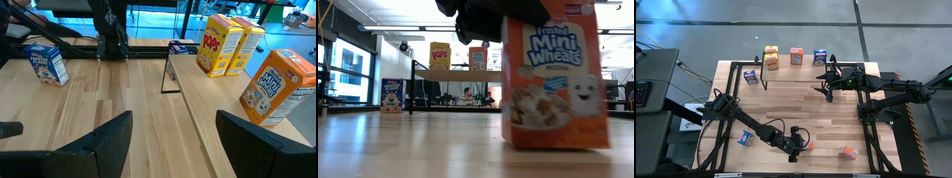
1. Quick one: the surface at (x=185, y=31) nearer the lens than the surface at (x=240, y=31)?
no
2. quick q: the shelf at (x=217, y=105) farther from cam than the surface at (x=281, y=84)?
yes
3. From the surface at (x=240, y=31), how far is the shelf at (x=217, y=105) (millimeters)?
~155 millimetres
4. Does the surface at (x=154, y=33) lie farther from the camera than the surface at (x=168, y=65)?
yes
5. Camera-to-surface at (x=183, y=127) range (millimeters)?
~453 millimetres
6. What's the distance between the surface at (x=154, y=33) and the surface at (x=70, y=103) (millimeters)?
~2483 millimetres
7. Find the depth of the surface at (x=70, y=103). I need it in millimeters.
~462 millimetres
